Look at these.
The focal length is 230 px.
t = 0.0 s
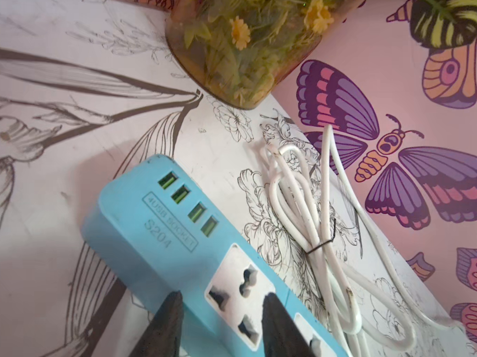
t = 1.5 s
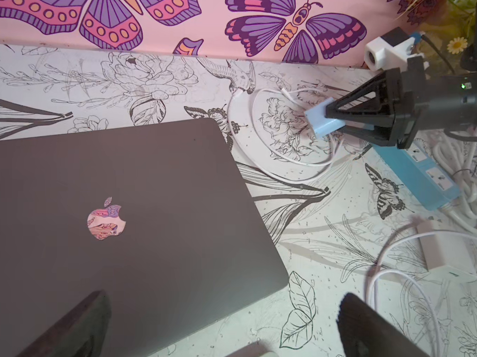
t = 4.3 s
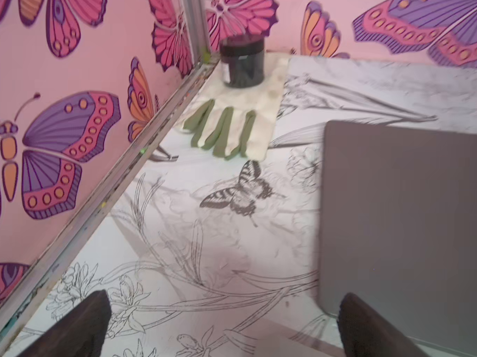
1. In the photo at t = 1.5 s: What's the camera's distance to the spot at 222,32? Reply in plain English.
Approximately 42.8 centimeters.
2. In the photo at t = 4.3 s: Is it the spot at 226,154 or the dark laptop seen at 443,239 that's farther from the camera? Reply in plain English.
I think the spot at 226,154.
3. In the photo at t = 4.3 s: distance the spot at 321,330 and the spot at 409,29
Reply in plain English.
~44.8 centimeters
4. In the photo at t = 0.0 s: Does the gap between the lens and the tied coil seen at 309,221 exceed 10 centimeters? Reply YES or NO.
YES
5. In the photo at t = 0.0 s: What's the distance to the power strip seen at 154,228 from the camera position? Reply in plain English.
Around 10.3 centimeters.
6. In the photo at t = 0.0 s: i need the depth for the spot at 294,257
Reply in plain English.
Estimated at 20.6 centimeters.
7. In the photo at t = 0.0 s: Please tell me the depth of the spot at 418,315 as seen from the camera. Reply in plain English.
Depth: 29.2 centimeters.
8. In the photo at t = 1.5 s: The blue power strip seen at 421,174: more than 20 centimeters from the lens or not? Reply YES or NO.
YES
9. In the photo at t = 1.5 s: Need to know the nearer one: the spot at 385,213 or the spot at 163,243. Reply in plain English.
That's the spot at 163,243.
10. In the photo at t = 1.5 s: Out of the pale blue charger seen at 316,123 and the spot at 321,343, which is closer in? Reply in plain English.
Closer: the spot at 321,343
